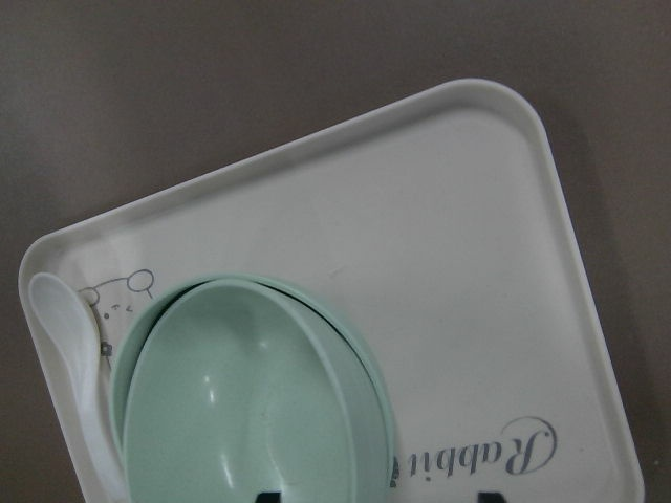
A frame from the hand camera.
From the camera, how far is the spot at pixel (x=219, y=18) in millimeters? It's 252 mm away.
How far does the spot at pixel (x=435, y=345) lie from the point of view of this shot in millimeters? That's 237 mm.
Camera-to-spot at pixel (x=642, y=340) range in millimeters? Maybe 213 mm.
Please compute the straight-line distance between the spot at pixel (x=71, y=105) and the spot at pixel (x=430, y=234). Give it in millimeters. Best guess: 221 mm.
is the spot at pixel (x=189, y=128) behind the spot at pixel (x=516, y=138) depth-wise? yep
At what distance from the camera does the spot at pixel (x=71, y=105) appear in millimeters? It's roughly 284 mm from the lens.
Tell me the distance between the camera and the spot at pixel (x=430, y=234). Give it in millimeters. Somewhere near 232 mm.
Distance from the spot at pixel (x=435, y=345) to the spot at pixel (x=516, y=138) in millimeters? Estimated: 103 mm.
